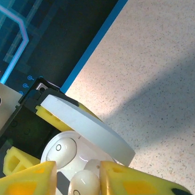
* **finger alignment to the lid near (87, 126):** Right: 0.4 cm and up: 2.1 cm
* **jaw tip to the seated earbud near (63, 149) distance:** 2.3 cm
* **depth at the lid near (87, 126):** 9.1 cm
